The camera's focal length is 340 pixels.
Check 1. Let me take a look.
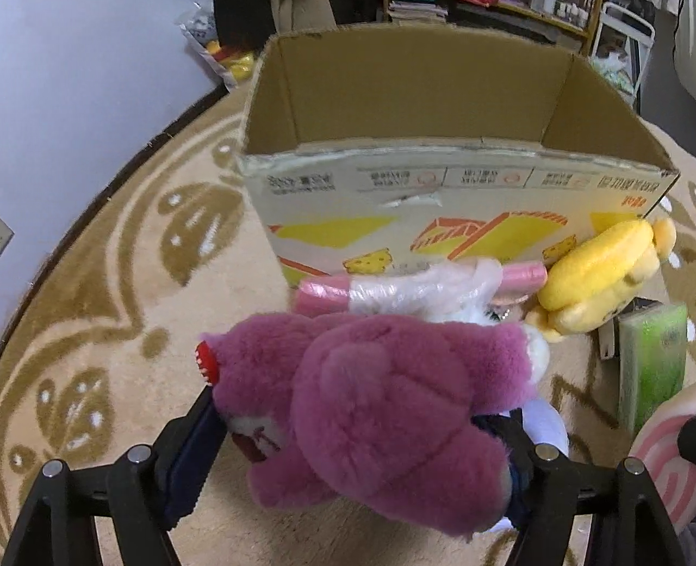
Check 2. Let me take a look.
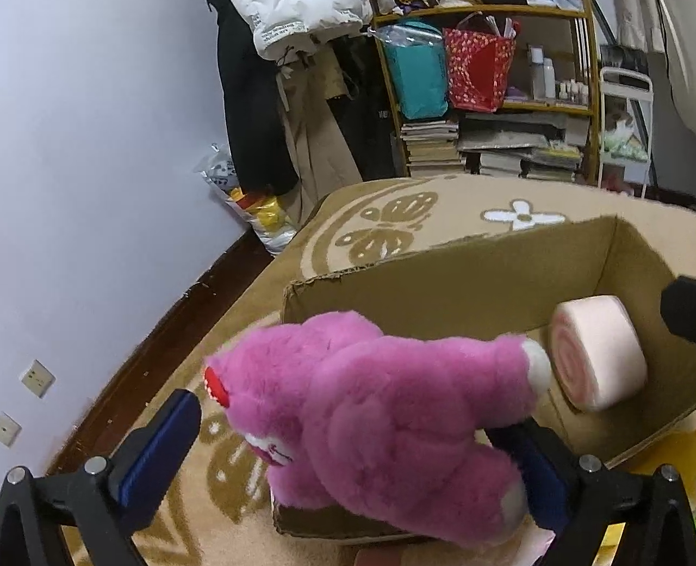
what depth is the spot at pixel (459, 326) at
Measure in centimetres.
about 24.3 cm
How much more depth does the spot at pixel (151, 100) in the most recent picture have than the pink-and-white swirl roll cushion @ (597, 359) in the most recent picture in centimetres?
about 65.2 cm
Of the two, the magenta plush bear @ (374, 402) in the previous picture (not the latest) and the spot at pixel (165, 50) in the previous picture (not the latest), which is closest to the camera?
the magenta plush bear @ (374, 402) in the previous picture (not the latest)
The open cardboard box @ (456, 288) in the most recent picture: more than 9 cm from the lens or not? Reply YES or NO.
YES
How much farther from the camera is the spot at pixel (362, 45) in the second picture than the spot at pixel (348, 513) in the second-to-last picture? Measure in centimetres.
82.8 cm
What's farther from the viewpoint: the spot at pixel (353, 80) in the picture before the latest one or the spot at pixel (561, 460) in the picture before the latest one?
the spot at pixel (353, 80) in the picture before the latest one
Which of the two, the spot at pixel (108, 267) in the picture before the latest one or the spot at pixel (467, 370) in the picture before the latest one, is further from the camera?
the spot at pixel (108, 267) in the picture before the latest one
